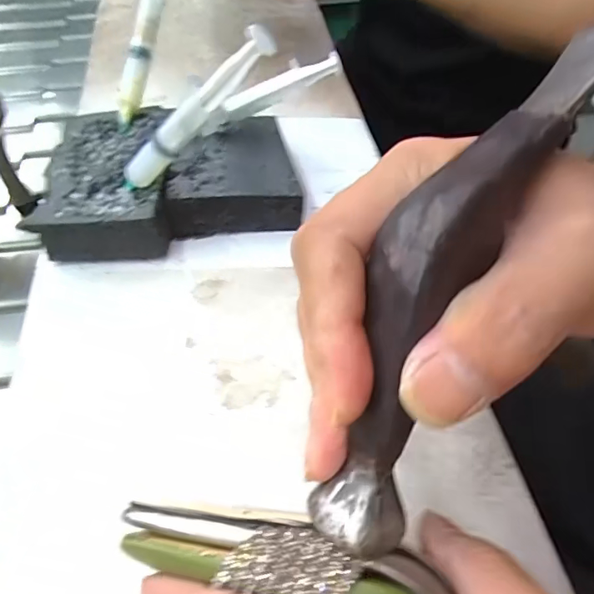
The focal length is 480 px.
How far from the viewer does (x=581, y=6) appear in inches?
16.38

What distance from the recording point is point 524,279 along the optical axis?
0.115 m

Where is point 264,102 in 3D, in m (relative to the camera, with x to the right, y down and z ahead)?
(-0.023, -0.138, 0.341)

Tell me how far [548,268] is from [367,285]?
0.144 feet

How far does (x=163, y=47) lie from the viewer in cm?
48.3

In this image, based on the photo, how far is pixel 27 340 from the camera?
31.1cm

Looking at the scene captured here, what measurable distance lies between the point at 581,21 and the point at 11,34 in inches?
27.21

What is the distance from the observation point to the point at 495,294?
0.113 metres

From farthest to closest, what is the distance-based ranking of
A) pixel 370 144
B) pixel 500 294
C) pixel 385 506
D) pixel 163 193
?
pixel 370 144, pixel 163 193, pixel 385 506, pixel 500 294

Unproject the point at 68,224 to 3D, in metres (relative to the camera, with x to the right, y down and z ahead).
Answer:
(-0.136, -0.044, 0.287)

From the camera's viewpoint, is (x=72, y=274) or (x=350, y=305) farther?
(x=72, y=274)

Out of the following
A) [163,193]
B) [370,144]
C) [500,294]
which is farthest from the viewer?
[370,144]

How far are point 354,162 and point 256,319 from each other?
0.557ft

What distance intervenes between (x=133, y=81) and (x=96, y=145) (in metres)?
0.055

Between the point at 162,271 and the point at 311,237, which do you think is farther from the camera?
the point at 162,271

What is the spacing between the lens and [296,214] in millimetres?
323

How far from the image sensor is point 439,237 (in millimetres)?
115

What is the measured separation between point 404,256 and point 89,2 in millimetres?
780

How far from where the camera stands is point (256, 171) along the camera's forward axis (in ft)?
1.066

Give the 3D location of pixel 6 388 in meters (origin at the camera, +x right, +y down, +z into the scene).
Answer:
(-0.185, 0.058, 0.307)

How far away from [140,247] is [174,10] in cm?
36.8

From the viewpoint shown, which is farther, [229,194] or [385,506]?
[229,194]

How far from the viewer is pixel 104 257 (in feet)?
1.010
